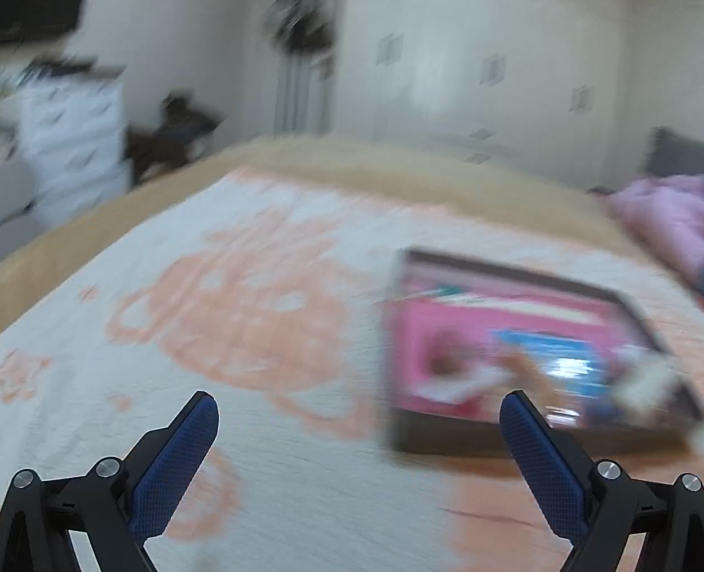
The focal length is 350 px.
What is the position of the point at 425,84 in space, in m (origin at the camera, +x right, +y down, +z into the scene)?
(0.540, -1.507, 2.236)

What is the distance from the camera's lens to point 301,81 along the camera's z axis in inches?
108.21

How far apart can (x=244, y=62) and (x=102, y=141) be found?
2.244 meters

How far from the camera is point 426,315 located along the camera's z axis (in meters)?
0.322

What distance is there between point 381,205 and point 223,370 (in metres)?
0.438

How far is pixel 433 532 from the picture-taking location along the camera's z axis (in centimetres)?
14.3

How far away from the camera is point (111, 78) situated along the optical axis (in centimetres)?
99.1

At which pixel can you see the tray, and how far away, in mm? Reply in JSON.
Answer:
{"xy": [456, 436], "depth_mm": 173}

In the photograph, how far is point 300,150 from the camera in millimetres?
1082

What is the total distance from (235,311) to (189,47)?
2.580 metres

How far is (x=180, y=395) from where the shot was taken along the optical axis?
0.661ft

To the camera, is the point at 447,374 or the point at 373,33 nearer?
the point at 447,374

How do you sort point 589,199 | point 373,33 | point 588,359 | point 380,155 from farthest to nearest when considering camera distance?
point 373,33 → point 589,199 → point 380,155 → point 588,359

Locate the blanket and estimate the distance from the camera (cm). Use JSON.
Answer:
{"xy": [256, 302], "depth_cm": 30.4}

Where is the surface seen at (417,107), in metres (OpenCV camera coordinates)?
(0.488, -1.340, 2.336)

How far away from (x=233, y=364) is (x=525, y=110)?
2805 millimetres

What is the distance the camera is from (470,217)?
23.69 inches

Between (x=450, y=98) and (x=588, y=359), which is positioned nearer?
(x=588, y=359)

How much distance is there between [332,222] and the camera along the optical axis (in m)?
0.493
